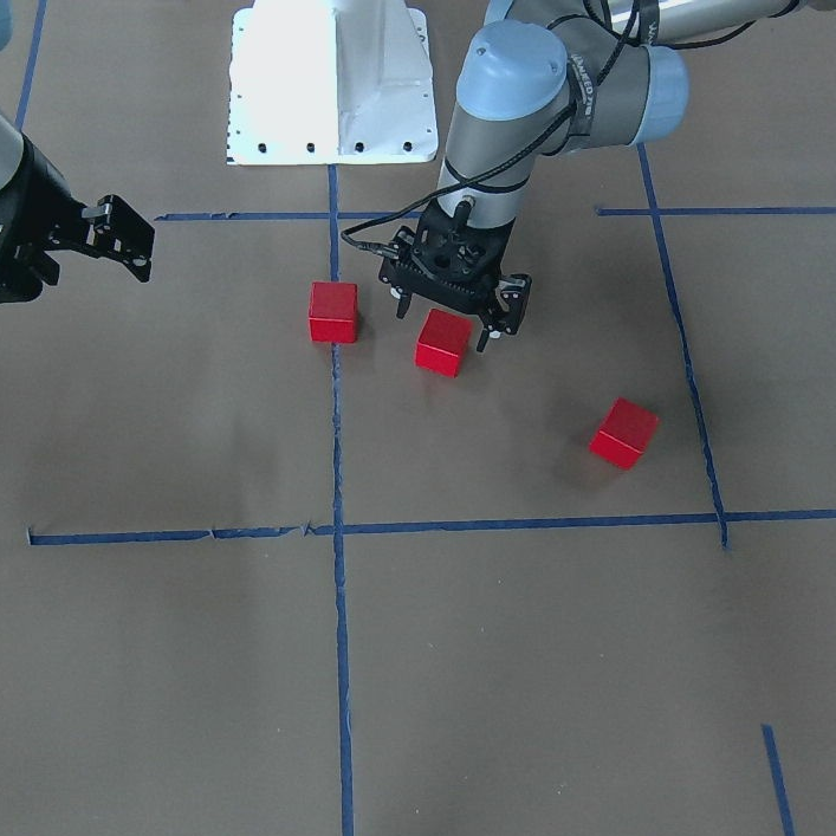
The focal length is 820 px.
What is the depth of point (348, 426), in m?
0.882
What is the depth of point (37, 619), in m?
0.784
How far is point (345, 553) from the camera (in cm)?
82.4
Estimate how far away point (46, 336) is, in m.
0.911
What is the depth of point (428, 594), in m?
0.810
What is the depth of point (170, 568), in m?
0.812
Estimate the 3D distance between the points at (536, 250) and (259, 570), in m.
0.504
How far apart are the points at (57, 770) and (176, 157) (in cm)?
70.7
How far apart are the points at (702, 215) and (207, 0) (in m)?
0.733
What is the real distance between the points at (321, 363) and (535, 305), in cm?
26.2
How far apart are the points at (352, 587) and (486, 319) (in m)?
0.297
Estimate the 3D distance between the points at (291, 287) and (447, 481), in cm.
29.7
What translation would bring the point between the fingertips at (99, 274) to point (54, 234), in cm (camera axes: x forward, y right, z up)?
-9.4, -0.2, 1.4
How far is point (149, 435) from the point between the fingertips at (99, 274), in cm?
19.1
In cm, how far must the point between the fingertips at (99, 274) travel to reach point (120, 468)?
20.6
